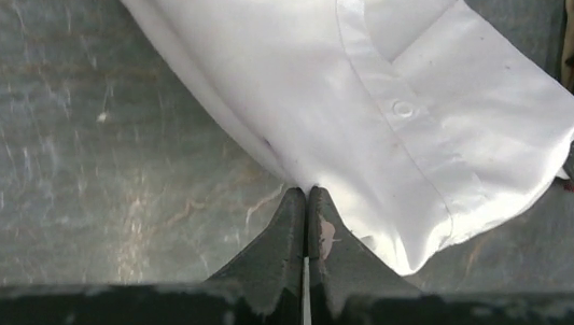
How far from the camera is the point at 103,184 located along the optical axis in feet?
0.961

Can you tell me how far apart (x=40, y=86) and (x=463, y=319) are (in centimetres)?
28.5

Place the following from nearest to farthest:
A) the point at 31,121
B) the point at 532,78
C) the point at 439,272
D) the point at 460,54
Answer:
1. the point at 31,121
2. the point at 532,78
3. the point at 460,54
4. the point at 439,272

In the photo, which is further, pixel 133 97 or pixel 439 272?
pixel 439 272

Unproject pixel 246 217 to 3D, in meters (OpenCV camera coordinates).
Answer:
(-0.030, 0.041, 0.348)

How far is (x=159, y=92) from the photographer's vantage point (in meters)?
0.304

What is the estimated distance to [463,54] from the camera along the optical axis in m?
0.317

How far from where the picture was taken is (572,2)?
1.794ft

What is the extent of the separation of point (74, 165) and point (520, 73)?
0.285 m

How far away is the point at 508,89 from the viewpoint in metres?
0.284

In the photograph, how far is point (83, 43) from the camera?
0.276 metres

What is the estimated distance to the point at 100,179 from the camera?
29.1 centimetres

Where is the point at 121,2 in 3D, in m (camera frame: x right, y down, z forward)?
(-0.101, -0.097, 0.284)

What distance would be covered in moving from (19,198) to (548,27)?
0.566 meters

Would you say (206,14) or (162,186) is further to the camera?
(162,186)

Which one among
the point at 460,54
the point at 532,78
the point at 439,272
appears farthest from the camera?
the point at 439,272

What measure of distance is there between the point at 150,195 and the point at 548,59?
49.2 cm

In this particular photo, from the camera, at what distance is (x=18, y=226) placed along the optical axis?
0.272 meters

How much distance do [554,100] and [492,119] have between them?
44 mm

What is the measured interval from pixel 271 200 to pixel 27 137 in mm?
168

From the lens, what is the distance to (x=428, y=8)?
34.3 centimetres

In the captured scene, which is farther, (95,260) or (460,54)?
(460,54)

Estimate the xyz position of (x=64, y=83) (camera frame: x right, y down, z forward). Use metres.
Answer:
(-0.129, -0.046, 0.274)
